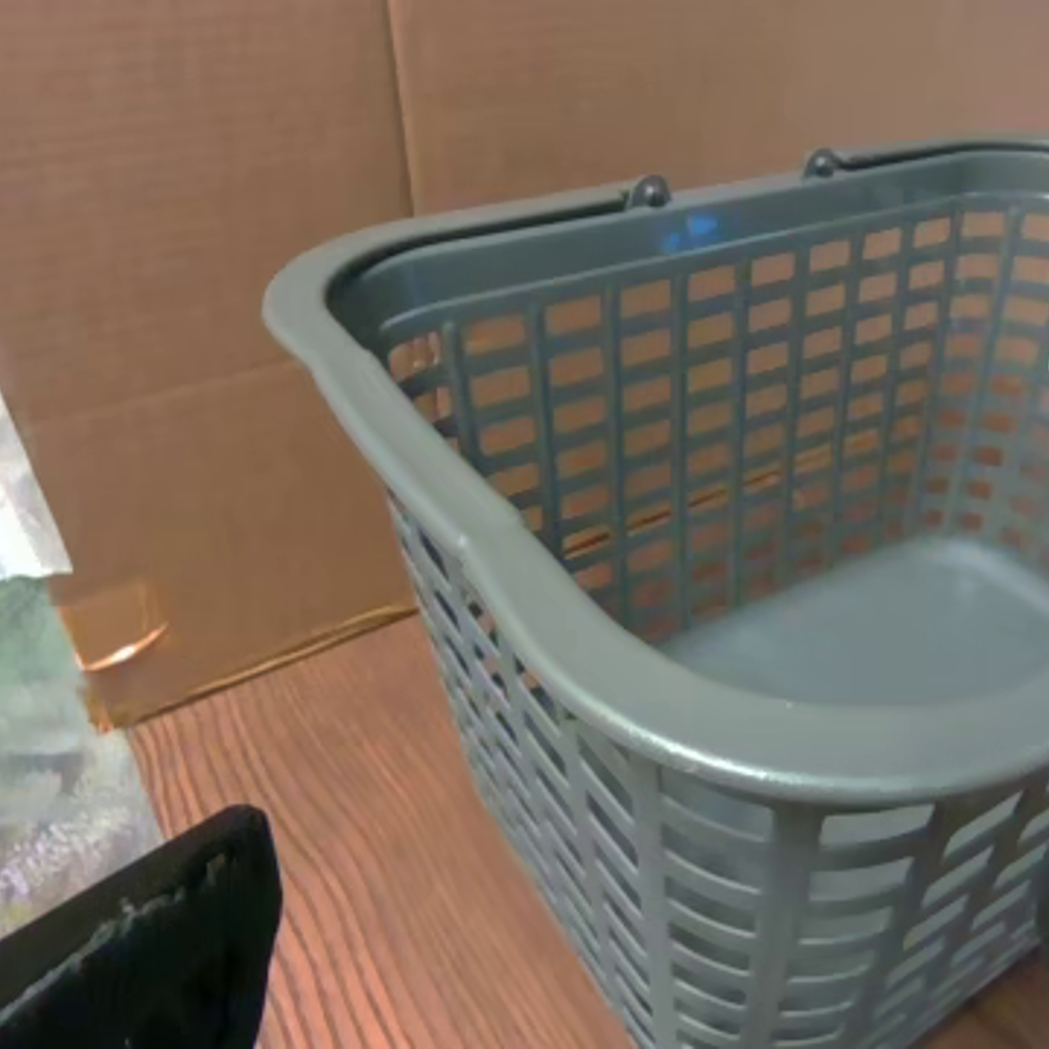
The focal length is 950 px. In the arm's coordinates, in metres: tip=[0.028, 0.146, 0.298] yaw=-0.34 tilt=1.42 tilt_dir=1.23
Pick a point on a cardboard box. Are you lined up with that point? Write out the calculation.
Cardboard box: pixel (144, 147)
Going straight down, the gripper lands at: (637, 1023)
Offset right in the image: about -0.210 m
Offset up in the image: about 0.346 m
Image right, in the arm's axes = (cos(yaw), sin(yaw)) = (cos(-0.34), sin(-0.34)) = (0.943, -0.333)
Image up, in the arm's axes = (-sin(yaw), cos(yaw)) = (0.333, 0.943)
Move = offset right * image right + offset up * image up = -0.210 * (0.943, -0.333) + 0.346 * (0.333, 0.943) = (-0.083, 0.396) m
Goal = tip + move = (0.028, 0.146) + (-0.083, 0.396) = (-0.055, 0.542) m
Distance to move = sqrt((-0.083)^2 + 0.396^2) = 0.405 m
Lined up (within 0.02 m)? 0.405 >= 0.02, so no
